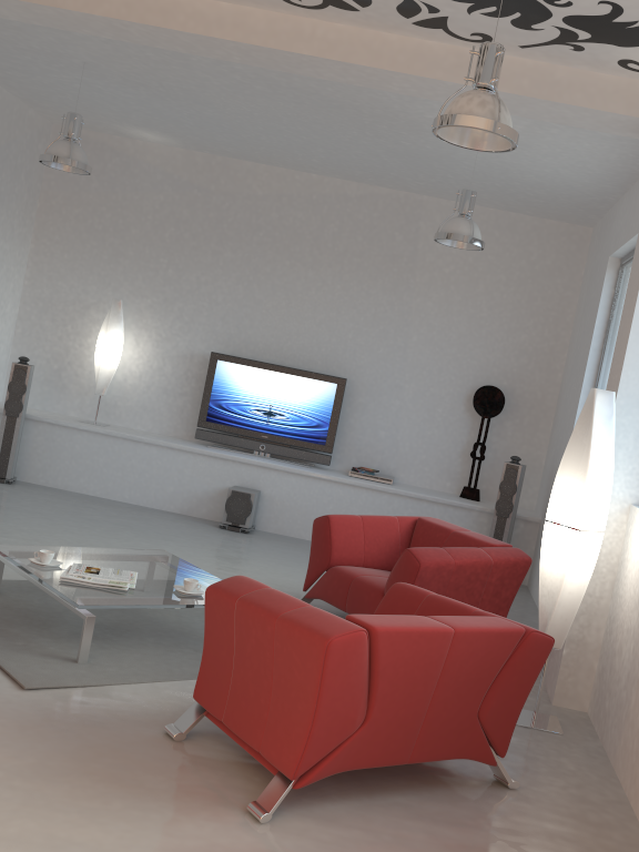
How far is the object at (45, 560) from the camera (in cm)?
522.9
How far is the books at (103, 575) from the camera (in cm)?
515.0
